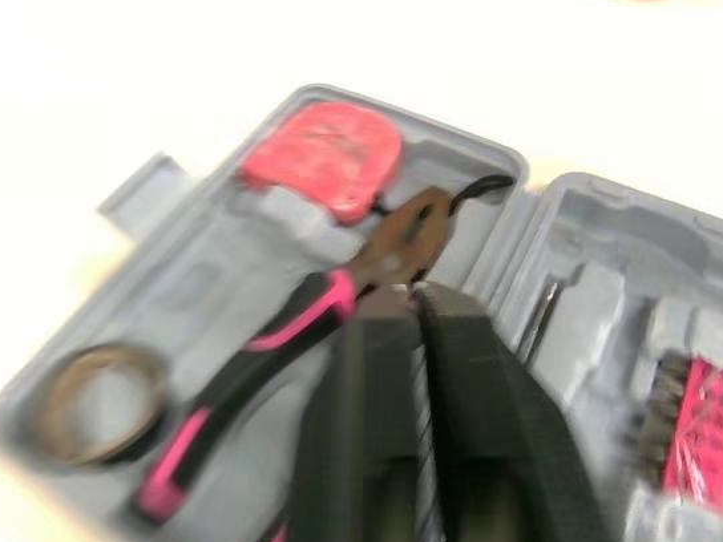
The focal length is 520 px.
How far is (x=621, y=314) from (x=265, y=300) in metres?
0.129

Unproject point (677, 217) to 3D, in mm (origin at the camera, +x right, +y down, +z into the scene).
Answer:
(125, -21, 205)

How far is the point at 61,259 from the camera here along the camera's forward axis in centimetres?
22.2

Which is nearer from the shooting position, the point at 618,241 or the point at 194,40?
the point at 618,241

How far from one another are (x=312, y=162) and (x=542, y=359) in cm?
12.2

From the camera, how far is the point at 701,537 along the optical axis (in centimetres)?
14.4

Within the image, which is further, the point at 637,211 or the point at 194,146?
the point at 194,146

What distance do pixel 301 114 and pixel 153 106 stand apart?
93mm

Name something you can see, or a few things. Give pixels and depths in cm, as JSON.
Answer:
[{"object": "pink tape measure", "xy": [324, 157], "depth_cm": 22.6}, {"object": "tape roll", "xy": [99, 401], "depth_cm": 17.6}, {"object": "pliers", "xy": [338, 294], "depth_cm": 18.9}]

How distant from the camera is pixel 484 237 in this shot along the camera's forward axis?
0.204 metres

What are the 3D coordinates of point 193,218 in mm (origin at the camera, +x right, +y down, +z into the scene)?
(-68, -21, 213)

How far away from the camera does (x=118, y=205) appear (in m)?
0.200

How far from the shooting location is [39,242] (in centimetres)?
22.7

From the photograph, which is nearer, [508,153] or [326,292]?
[326,292]

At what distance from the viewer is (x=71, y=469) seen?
160 mm

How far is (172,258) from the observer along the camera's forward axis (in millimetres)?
206

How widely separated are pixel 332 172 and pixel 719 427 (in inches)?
6.46

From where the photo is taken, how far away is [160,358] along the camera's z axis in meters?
0.187
